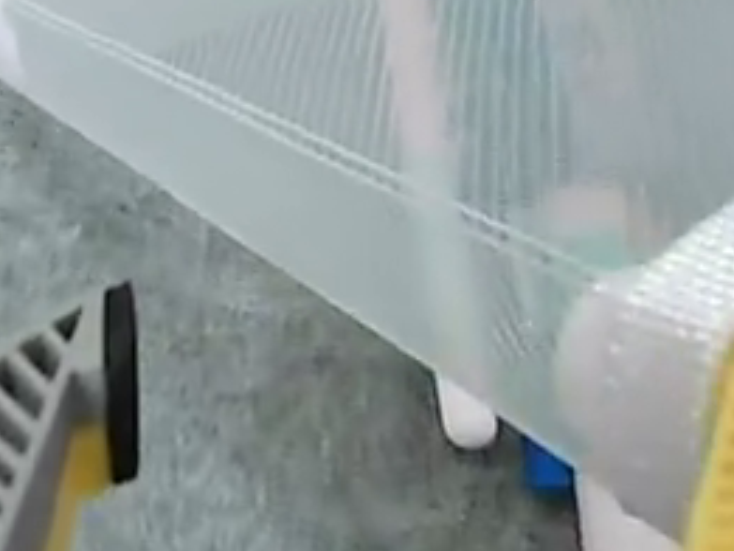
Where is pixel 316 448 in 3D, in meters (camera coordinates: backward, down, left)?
(-0.282, 0.037, 0.011)

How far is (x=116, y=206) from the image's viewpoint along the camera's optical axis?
295mm

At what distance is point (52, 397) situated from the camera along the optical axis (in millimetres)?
111

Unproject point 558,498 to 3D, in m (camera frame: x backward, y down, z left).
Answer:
(-0.288, 0.048, -0.040)

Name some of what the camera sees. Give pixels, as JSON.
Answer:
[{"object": "see-through white mesh pouch", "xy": [442, 23]}]

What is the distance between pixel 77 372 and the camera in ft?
0.382

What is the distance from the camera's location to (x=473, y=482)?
28.5 cm

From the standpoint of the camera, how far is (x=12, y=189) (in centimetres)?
29.3

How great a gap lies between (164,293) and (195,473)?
0.041m

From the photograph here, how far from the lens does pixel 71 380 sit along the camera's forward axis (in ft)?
0.378

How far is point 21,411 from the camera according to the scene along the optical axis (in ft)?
0.356

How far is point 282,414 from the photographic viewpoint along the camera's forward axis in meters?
0.282
